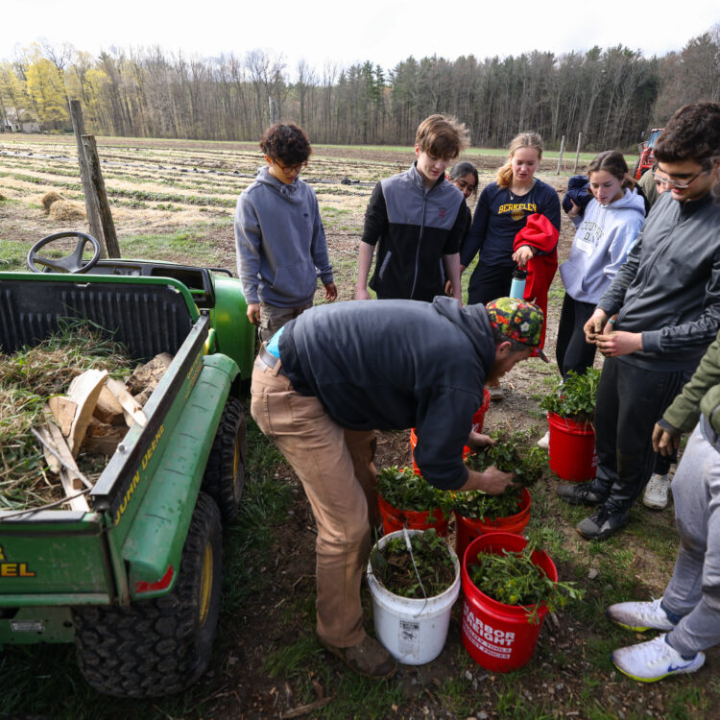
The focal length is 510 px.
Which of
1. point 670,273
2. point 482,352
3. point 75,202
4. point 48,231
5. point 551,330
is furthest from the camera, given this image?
point 75,202

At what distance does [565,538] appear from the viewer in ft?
10.2

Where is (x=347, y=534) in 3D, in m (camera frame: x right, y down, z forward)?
(-0.06, 0.75, 2.17)

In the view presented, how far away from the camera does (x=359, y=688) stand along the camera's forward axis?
222cm

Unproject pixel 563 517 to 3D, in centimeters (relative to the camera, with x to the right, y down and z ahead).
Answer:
(131, 102, 327)

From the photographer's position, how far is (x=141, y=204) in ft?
48.4

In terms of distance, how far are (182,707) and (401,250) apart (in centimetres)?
302

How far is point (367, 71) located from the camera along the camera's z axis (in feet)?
219

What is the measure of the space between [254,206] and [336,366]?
1.98 metres

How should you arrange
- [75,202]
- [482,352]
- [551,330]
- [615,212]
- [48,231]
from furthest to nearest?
[75,202] > [48,231] > [551,330] > [615,212] > [482,352]

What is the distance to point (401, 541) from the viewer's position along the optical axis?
8.19ft

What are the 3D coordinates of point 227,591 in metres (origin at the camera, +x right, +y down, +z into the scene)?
(-0.70, 1.22, 2.67)

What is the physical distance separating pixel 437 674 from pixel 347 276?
21.9ft

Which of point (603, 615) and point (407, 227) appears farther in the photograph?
point (407, 227)

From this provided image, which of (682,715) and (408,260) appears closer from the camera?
(682,715)

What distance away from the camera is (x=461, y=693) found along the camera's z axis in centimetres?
223

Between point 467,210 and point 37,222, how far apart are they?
12.7 metres

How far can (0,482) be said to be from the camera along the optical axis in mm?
1947

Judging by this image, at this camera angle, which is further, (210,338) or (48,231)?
(48,231)

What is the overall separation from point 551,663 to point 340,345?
1.82 m

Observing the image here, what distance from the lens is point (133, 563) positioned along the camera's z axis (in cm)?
169

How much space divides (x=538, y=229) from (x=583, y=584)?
2.39 m

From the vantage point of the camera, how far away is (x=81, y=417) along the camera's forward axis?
227 cm
